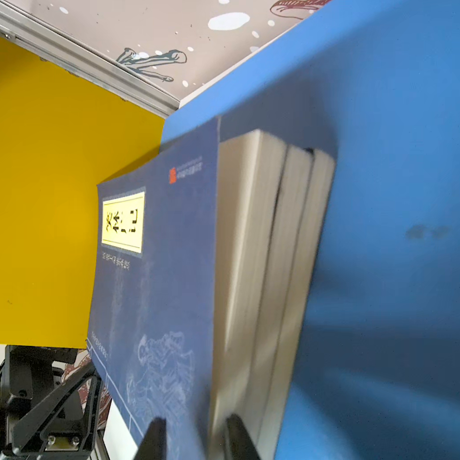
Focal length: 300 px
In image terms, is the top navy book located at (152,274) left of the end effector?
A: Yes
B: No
A
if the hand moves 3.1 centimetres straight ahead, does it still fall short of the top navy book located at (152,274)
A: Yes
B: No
A
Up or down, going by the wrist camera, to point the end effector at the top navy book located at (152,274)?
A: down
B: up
B
